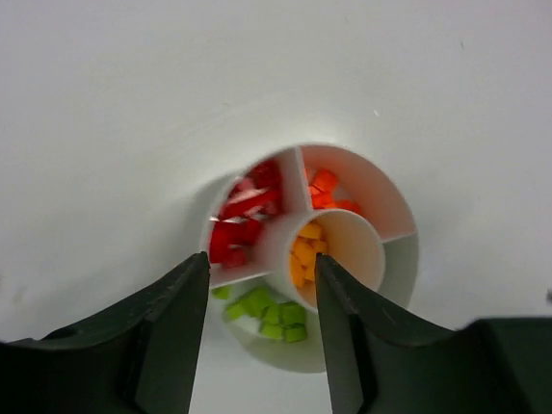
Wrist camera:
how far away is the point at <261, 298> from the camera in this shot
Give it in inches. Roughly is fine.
11 inches
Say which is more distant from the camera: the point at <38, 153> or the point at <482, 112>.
The point at <482, 112>
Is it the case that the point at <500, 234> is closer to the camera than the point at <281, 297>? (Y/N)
N
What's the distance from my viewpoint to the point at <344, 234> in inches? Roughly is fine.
10 inches
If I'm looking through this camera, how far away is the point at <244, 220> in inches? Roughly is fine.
11 inches
